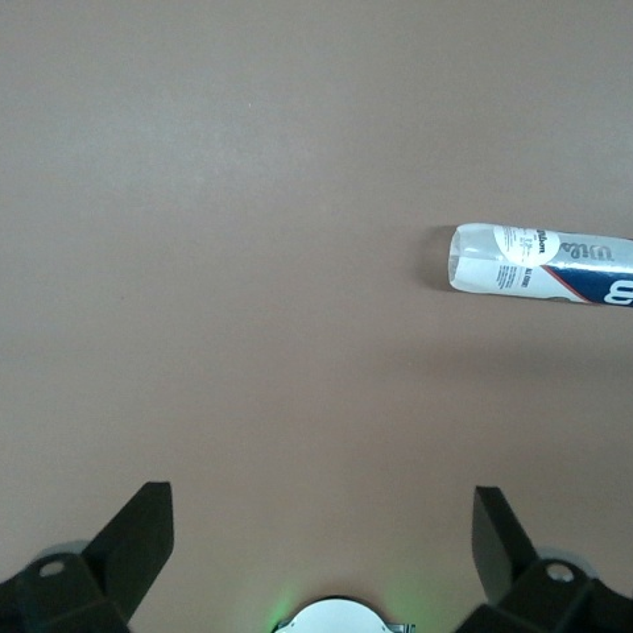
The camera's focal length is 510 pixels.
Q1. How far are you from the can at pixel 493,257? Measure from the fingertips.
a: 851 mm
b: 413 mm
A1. b

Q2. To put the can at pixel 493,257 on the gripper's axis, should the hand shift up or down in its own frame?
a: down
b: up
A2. b

